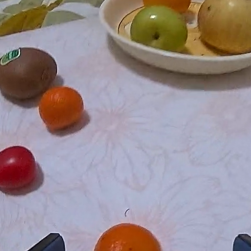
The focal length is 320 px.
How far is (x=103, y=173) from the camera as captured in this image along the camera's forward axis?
0.23 meters

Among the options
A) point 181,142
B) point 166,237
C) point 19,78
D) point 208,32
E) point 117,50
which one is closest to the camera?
point 166,237

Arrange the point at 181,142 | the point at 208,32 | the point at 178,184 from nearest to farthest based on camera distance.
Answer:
the point at 178,184
the point at 181,142
the point at 208,32

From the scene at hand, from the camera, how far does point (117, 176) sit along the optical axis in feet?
0.73

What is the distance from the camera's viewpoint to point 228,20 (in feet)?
0.93

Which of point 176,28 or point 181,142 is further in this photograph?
point 176,28

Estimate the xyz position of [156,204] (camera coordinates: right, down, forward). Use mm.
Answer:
(20, 52, 206)

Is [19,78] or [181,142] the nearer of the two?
[181,142]

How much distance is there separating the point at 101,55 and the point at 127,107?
0.09 m

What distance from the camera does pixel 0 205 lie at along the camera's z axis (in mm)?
209

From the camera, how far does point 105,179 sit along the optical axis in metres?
0.22

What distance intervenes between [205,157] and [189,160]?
0.01m

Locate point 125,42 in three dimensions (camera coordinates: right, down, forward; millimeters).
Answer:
(0, -75, 283)

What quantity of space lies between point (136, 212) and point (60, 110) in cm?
9.7

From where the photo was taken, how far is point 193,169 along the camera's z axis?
0.22 meters

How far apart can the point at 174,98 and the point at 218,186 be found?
0.10m

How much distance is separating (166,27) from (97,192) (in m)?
0.16

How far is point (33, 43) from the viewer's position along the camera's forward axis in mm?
357

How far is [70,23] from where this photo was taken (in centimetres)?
38.7

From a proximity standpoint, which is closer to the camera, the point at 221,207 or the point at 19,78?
the point at 221,207

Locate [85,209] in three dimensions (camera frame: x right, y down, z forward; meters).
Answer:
(-0.027, 0.055, 0.206)

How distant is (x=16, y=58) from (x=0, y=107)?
0.05 metres

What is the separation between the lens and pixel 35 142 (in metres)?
0.25
